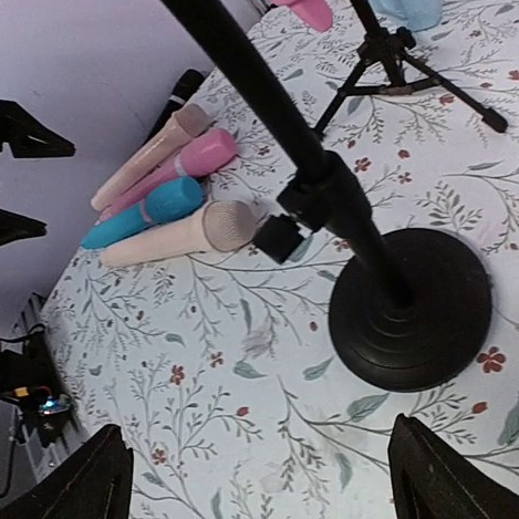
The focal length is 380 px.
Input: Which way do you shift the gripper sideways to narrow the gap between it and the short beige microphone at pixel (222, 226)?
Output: Left.
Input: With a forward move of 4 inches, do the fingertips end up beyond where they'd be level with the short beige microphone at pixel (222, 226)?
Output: No.
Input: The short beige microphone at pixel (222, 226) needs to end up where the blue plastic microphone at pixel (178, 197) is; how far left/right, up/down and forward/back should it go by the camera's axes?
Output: 2.1 inches to the left, 1.4 inches up and 2.8 inches forward.
